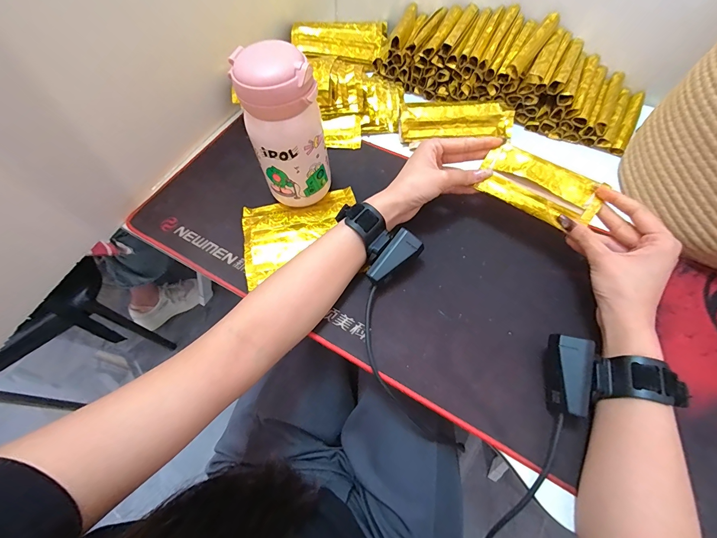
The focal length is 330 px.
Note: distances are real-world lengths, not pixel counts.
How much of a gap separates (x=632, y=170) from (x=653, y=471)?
1.184 ft

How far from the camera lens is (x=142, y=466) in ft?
0.755

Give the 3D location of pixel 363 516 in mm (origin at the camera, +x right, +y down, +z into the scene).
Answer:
(6, 305, 404)

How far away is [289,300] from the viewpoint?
12.96 inches

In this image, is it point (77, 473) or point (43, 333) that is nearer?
point (77, 473)

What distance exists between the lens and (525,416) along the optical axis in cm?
31.6

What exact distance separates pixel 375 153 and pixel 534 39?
0.893 feet

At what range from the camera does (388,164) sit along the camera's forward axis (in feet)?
1.571

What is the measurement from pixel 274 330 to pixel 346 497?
0.775 ft

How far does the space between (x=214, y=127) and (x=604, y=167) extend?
1.961ft

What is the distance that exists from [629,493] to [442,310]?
0.206 metres

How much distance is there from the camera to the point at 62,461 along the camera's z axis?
19.5 cm

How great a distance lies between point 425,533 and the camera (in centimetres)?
36.9

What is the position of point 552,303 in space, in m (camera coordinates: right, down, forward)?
(0.219, 0.039, 0.368)

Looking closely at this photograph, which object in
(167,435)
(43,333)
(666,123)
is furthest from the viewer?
(43,333)

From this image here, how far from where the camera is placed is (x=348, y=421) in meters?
0.432

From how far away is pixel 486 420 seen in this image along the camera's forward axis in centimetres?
31.8

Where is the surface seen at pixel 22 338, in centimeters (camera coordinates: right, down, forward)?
(-72.7, 15.1, 70.9)

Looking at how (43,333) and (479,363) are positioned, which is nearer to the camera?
(479,363)

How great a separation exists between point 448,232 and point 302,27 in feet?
1.424

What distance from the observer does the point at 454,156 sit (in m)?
0.395

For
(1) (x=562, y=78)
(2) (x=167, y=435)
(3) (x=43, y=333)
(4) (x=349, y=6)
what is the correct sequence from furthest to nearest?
(3) (x=43, y=333) → (4) (x=349, y=6) → (1) (x=562, y=78) → (2) (x=167, y=435)

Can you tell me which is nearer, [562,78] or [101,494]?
[101,494]
